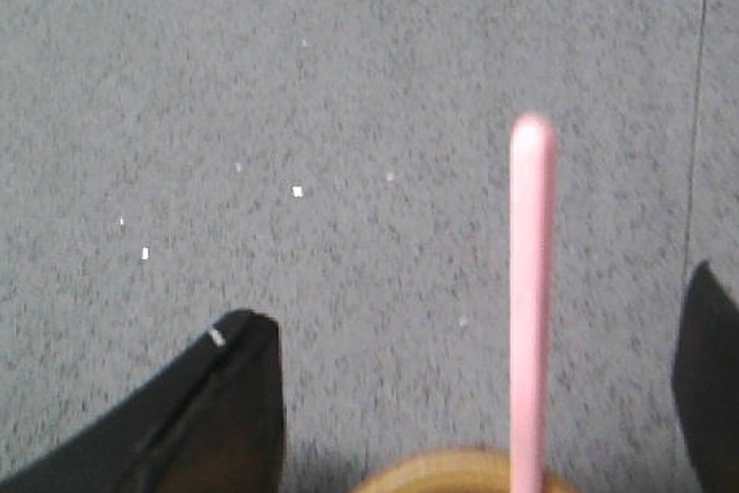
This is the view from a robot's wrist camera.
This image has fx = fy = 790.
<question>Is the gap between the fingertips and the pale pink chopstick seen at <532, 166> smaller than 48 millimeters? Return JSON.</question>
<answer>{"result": true}</answer>
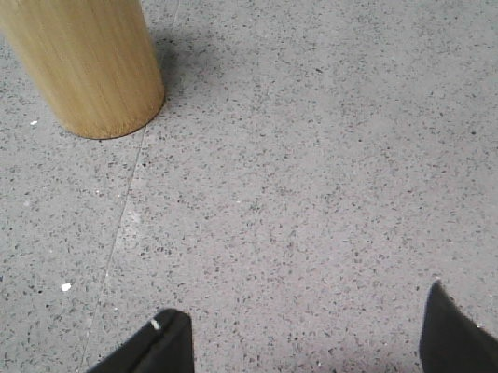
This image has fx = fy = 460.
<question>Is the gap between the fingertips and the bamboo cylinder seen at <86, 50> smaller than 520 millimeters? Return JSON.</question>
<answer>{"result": true}</answer>
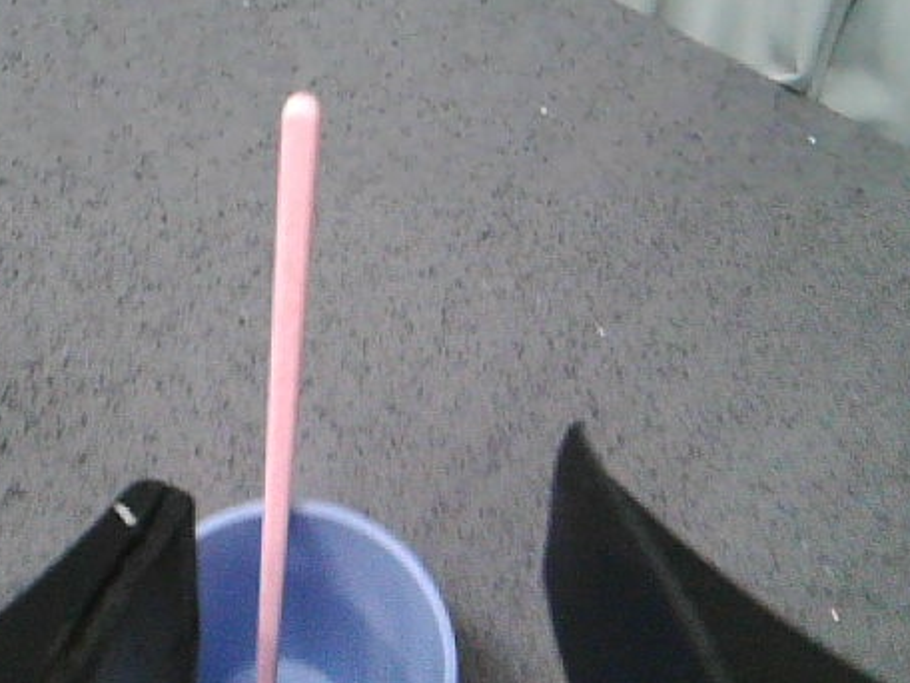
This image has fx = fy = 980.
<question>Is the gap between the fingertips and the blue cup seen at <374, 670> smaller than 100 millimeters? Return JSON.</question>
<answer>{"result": false}</answer>
